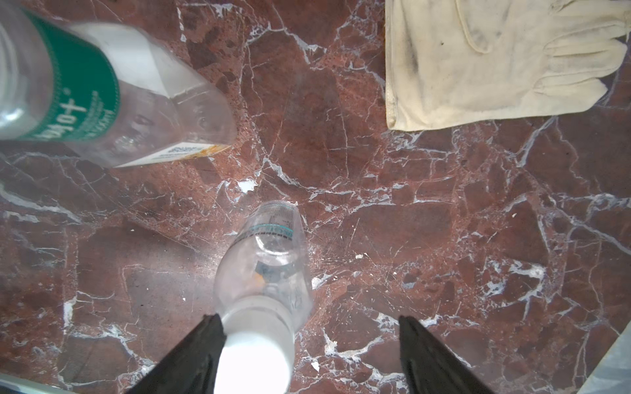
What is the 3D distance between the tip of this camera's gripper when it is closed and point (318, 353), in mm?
253

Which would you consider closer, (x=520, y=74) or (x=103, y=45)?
(x=103, y=45)

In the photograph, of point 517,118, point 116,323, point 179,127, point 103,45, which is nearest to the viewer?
point 103,45

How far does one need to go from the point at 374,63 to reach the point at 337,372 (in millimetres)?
367

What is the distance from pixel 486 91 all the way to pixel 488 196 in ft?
0.368

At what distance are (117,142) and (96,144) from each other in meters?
0.011

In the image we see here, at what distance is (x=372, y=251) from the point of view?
27.5cm

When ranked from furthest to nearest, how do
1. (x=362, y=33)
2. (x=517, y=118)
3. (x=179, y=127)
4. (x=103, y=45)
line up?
(x=517, y=118)
(x=362, y=33)
(x=179, y=127)
(x=103, y=45)

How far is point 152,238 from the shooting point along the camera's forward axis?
0.260 metres

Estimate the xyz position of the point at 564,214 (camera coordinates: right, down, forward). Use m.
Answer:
(0.320, 0.018, 0.277)

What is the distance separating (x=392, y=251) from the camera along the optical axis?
27.6cm

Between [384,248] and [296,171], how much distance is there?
0.140 meters

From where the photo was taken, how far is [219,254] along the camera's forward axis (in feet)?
0.877

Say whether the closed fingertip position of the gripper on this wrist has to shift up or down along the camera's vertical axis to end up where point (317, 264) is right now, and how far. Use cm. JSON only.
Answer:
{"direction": "down", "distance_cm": 2.5}

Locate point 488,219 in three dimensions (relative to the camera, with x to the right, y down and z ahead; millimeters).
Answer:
(222, 24, 273)

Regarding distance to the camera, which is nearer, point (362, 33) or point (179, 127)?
point (179, 127)

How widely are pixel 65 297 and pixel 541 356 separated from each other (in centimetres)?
64.4

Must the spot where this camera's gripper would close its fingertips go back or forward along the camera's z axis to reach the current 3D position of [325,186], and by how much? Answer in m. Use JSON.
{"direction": "forward", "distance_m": 0.161}

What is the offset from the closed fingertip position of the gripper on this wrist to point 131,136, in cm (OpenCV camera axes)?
(-8.5, -7.8, 1.1)

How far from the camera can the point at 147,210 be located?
0.253 m

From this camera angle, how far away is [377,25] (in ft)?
0.737

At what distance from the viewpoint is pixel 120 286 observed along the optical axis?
0.270 metres

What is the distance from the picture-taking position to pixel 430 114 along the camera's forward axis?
0.783ft

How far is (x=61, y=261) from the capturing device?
261 mm

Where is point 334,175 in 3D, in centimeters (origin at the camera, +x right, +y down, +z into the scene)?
(3.0, -2.5, 25.4)

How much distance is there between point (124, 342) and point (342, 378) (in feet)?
0.965

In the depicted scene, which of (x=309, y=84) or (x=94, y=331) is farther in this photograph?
(x=94, y=331)
